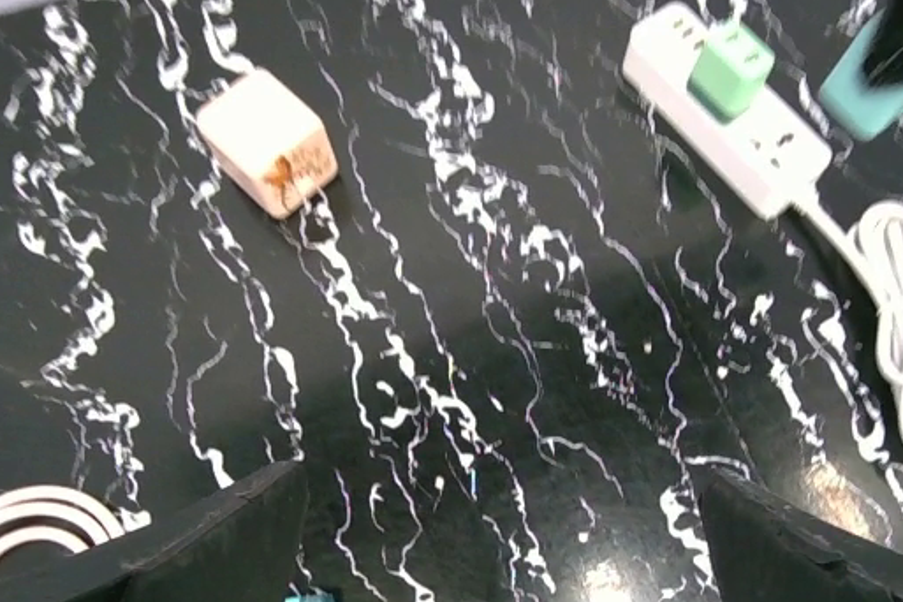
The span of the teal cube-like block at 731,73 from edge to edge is forty-three millimetres.
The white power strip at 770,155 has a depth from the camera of four hundred forty-one millimetres.
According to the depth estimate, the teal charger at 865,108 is three hundred sixty-two millimetres from the camera.
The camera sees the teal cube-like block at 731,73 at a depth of four hundred eleven millimetres.
